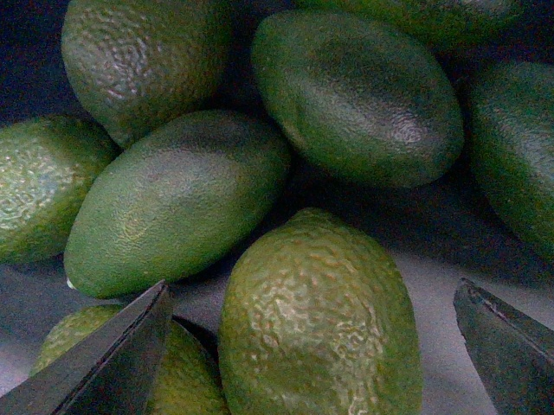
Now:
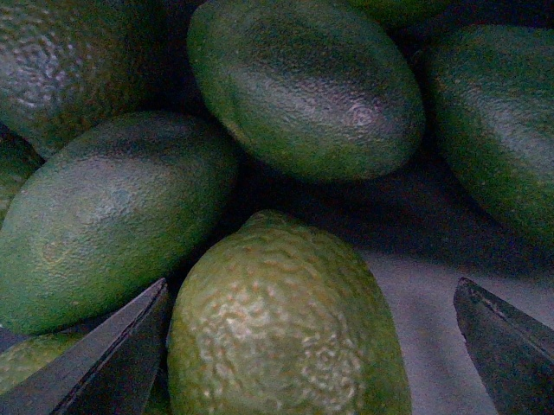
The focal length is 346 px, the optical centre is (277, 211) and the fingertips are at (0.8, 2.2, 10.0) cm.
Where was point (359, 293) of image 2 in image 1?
[388, 291]
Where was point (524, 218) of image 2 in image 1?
[542, 234]
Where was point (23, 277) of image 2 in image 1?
[105, 247]
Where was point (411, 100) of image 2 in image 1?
[455, 124]
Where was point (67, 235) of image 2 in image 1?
[148, 214]
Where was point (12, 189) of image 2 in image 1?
[89, 168]
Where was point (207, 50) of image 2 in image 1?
[277, 62]
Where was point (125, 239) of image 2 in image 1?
[197, 221]
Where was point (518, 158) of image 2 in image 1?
[544, 182]
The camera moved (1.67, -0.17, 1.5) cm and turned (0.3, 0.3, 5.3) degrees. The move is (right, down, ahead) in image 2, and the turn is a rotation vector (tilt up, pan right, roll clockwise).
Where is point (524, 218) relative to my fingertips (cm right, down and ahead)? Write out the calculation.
Match in image 1: (542, 234)
Lens distortion: small, but there's too little parallax to triangulate reliably
Depth by eye ≈ 9.5 cm
Right of the camera = (x − centre x) × depth / focal length = (524 − 277) × 9.5 / 346 = 6.8 cm
Down from the camera = (y − centre y) × depth / focal length = (218 − 211) × 9.5 / 346 = 0.2 cm
Offset = (right, down, depth) − fingertips = (6.8, 0.2, 9.5) − (0.8, 2.2, 10.0) = (6.0, -2.0, -0.5) cm
Would the fingertips close on that exact spot? no
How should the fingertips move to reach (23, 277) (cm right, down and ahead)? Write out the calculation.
Match in image 1: (105, 247)
Lens distortion: small
Without the rotation = (105, 247) rotated by (-0.3, -0.3, -5.3) degrees = (107, 265)
Shift in x = 107 − 23 = 84 px
Pixels from centre = 107 − 277 = -170 px
Depth = (focal length × move right − pixels from centre × move ahead) / shift = (346 × 1.67 − (-170) × 1.5) / 84 = (577.82 − (-255)) / 84 = 832.82 / 84 = 9.9 cm
Right of the camera = (x − centre x) × depth / focal length = (23 − 277) × 9.9 / 346 = -7.3 cm
Down from the camera = (y − centre y) × depth / focal length = (277 − 211) × 9.9 / 346 = 1.9 cm
Offset = (right, down, depth) − fingertips = (-7.3, 1.9, 9.9) − (0.8, 2.2, 10.0) = (-8.1, -0.3, -0.1) cm
Would the fingertips close on that exact spot? no
